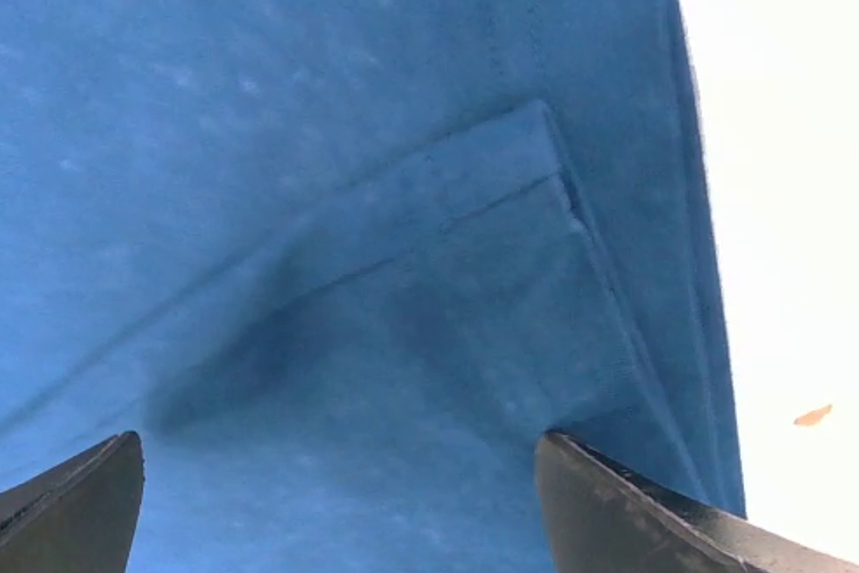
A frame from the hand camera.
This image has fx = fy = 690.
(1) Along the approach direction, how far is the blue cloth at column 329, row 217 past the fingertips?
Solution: ~2.7 cm.
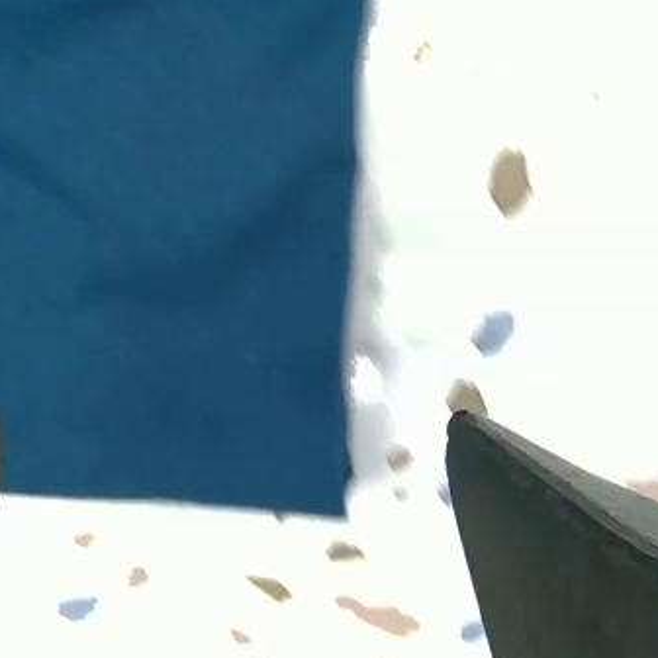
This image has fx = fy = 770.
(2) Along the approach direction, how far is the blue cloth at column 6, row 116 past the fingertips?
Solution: ~13.6 cm.
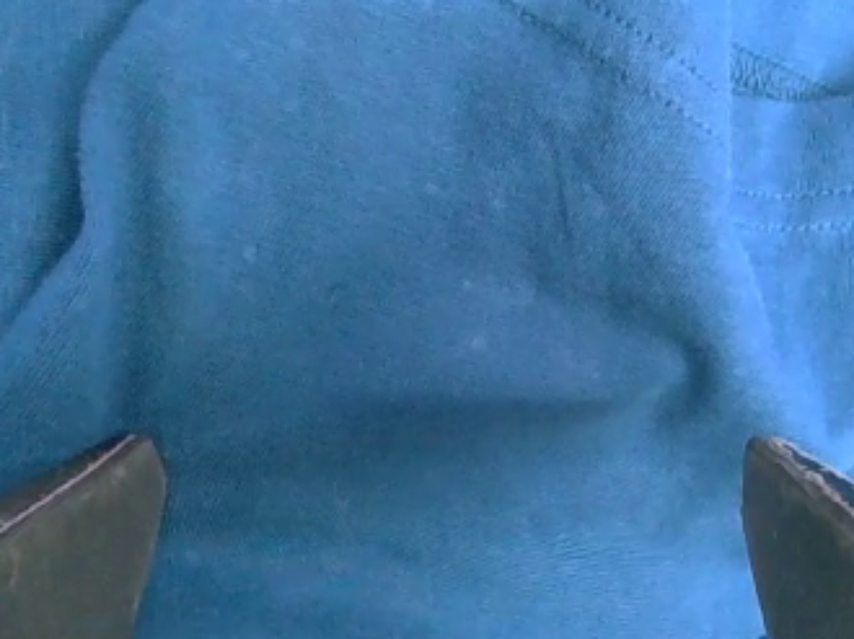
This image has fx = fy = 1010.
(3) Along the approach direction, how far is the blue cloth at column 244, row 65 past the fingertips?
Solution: ~3.5 cm.
